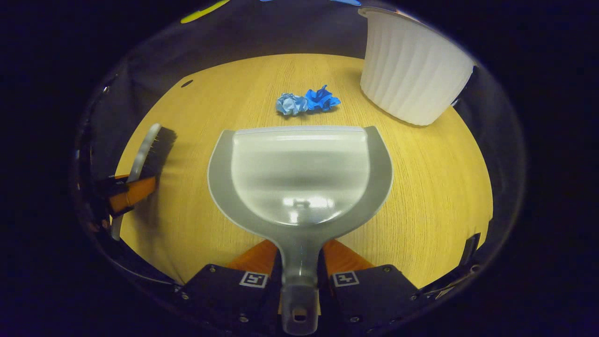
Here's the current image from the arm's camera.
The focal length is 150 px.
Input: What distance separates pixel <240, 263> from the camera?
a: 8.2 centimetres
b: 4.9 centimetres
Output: a
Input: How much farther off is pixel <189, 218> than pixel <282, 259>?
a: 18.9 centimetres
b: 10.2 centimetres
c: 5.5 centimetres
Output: c
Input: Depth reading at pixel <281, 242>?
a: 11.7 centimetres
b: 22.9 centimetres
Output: a
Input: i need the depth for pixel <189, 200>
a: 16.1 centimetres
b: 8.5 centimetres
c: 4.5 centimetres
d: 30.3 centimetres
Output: a
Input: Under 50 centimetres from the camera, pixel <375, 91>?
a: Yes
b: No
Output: a
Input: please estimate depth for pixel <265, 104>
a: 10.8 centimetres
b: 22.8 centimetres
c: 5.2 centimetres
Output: b
